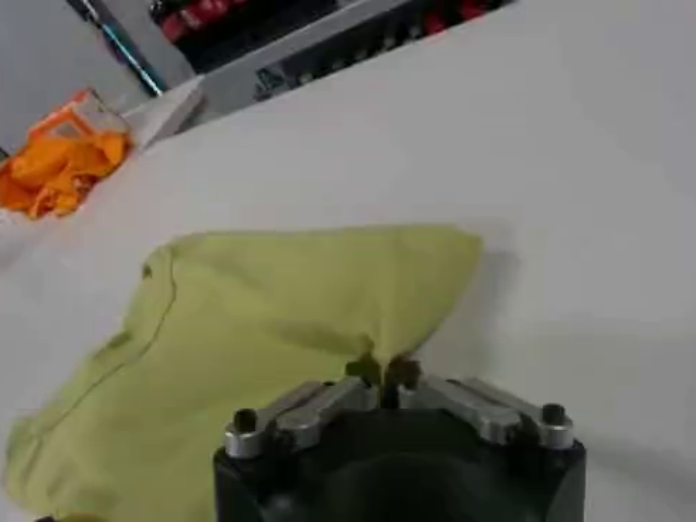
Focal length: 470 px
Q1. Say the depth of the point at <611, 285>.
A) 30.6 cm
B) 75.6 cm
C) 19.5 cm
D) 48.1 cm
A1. C

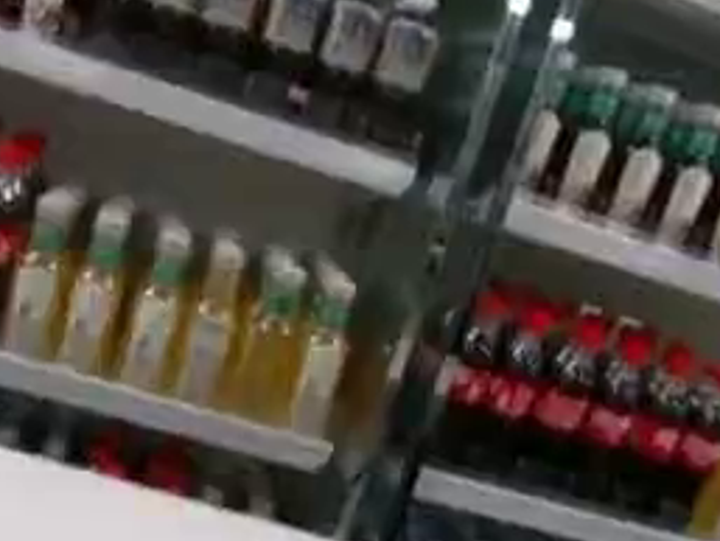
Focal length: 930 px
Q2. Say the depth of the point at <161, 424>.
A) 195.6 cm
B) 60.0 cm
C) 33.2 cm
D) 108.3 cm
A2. D

